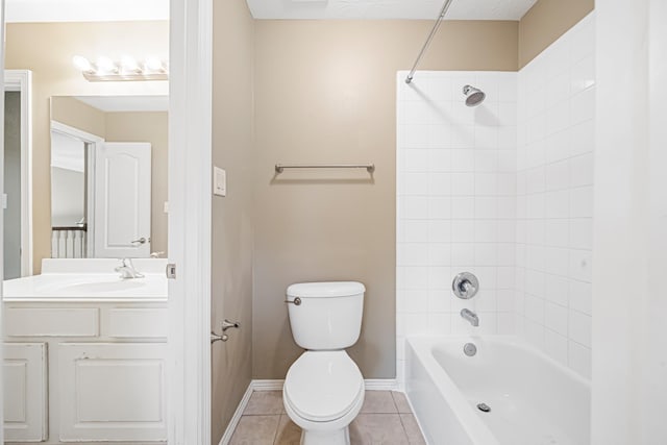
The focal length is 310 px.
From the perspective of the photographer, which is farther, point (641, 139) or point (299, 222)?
point (299, 222)

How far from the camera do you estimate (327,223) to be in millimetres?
2016

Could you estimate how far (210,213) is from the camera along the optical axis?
1270 millimetres

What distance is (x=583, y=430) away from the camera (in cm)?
137

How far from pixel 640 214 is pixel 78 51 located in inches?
101

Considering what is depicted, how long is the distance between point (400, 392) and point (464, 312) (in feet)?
2.14

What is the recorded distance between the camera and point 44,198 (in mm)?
1798

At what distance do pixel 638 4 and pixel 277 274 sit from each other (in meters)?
1.92

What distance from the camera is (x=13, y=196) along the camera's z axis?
1.77 metres

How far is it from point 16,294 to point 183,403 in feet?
3.37

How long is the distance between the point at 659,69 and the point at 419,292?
1.84 metres

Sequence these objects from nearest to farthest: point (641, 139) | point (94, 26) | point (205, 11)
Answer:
1. point (641, 139)
2. point (205, 11)
3. point (94, 26)

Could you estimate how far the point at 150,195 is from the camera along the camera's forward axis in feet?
6.04

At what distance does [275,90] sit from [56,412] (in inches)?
79.9

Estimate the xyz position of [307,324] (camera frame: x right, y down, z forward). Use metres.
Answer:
(-0.15, 0.58, 1.76)

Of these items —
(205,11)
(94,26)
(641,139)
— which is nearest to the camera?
(641,139)

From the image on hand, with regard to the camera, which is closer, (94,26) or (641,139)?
(641,139)

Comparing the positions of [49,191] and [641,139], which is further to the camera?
[49,191]

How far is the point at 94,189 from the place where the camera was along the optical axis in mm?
1826

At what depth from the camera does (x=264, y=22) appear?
199 cm

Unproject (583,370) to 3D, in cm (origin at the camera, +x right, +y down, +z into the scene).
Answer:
(117, 70, 145)

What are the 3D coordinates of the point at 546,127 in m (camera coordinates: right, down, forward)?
(1.18, -0.52, 1.71)

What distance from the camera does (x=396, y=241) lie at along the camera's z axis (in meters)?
2.01
